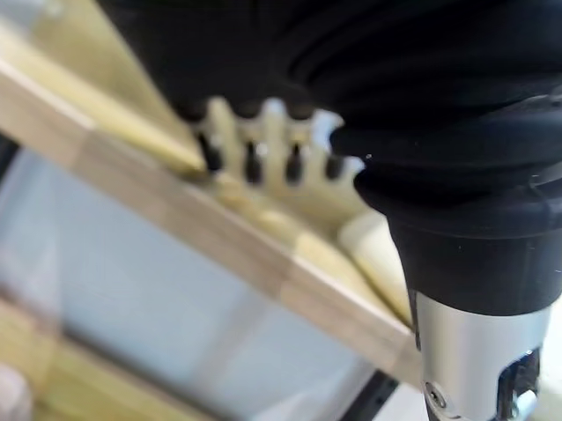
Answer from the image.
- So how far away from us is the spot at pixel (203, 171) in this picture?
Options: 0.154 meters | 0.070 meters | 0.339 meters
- 0.154 meters
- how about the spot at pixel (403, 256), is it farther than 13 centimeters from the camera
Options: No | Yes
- No
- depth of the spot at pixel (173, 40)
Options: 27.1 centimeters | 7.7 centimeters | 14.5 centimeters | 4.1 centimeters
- 7.7 centimeters
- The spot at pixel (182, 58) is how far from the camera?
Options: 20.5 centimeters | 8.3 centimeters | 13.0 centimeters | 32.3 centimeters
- 8.3 centimeters
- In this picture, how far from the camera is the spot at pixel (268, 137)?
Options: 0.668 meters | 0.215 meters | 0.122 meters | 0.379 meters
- 0.215 meters
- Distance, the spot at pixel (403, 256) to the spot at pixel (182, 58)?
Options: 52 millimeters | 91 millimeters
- 91 millimeters
